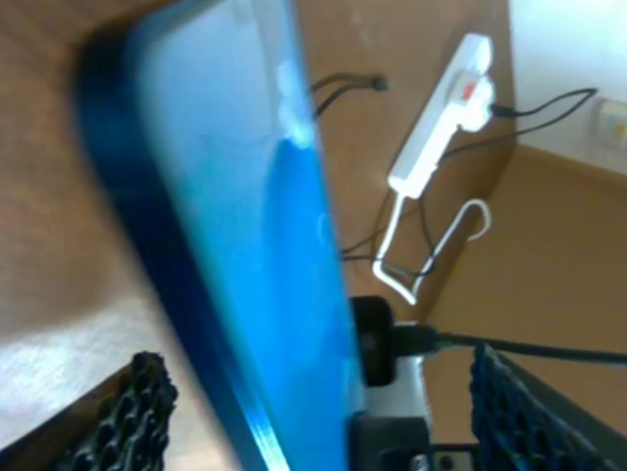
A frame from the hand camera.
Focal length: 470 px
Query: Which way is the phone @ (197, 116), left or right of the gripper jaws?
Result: left
